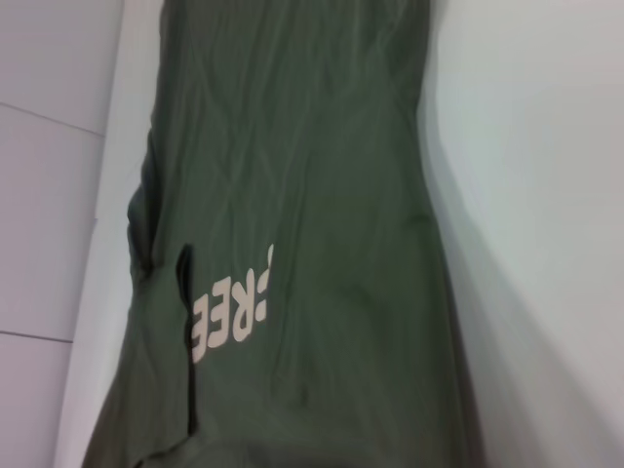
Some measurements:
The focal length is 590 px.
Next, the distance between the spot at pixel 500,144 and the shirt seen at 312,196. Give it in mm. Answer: 138 millimetres
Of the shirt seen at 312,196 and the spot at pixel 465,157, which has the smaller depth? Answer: the spot at pixel 465,157
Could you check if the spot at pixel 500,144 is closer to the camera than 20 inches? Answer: yep
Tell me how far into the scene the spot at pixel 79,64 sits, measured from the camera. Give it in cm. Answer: 113.6 centimetres
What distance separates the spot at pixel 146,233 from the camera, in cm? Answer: 61.6 centimetres
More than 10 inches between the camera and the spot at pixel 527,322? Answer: nope
